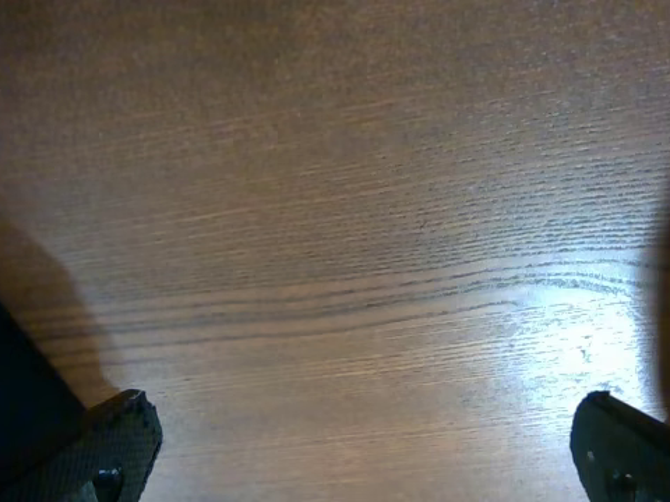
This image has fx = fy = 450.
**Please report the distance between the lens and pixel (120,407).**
Pixel (120,407) sits about 0.087 m away.

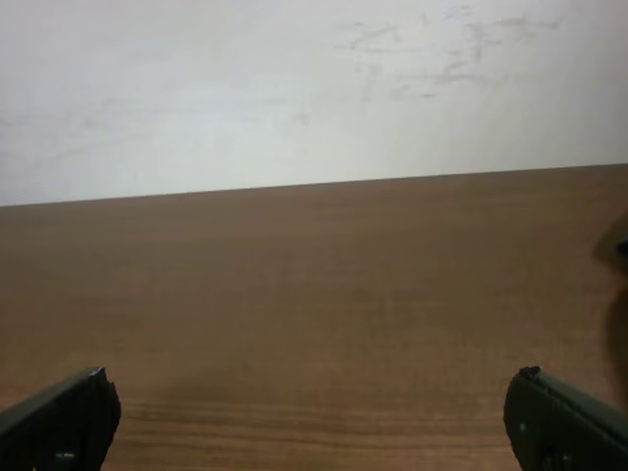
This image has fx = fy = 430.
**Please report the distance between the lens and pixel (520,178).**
Pixel (520,178) sits about 0.573 m away.

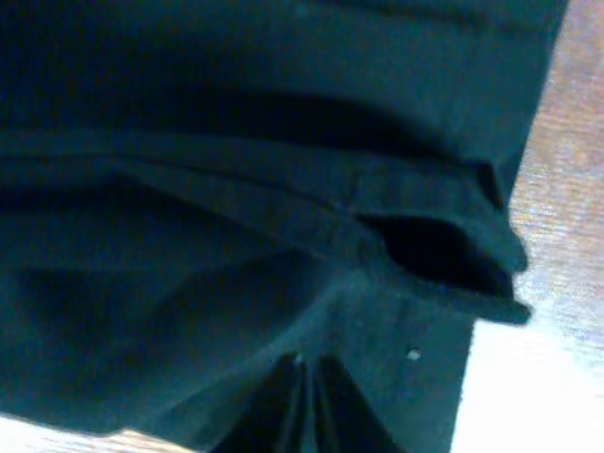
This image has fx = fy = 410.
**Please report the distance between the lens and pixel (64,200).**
Pixel (64,200) sits about 0.131 m away.

